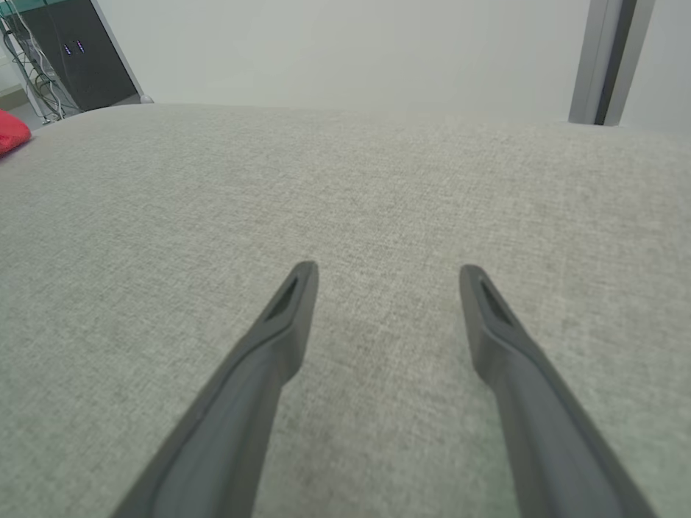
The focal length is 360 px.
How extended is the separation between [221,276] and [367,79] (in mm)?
537

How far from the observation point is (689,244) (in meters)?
0.11

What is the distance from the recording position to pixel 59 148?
344mm

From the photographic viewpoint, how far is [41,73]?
158.7 centimetres

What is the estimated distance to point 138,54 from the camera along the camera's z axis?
0.88m

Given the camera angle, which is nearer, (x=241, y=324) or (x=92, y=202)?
(x=241, y=324)

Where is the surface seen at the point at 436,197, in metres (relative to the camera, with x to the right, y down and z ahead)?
(0.042, -0.029, 0.164)

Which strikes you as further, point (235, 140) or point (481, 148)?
point (235, 140)

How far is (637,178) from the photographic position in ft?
0.49

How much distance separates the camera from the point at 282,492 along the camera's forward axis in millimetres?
86

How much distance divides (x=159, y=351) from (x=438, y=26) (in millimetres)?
529

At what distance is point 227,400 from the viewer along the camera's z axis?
0.226 ft

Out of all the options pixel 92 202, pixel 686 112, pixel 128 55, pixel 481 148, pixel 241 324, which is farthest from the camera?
pixel 128 55

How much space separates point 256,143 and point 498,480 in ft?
0.81

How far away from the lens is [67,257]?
0.19 meters

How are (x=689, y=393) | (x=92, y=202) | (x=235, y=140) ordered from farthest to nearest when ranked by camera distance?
(x=235, y=140)
(x=92, y=202)
(x=689, y=393)

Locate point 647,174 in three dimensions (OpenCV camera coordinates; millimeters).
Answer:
(142, -40, 152)

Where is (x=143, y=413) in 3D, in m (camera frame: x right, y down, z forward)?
(-0.057, 0.044, 0.111)

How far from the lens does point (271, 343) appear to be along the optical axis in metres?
0.08

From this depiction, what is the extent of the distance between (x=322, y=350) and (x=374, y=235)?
57mm

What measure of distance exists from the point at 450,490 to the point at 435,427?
1.4cm

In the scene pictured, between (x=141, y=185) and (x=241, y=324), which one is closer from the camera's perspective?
(x=241, y=324)

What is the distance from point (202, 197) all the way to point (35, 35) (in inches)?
74.08
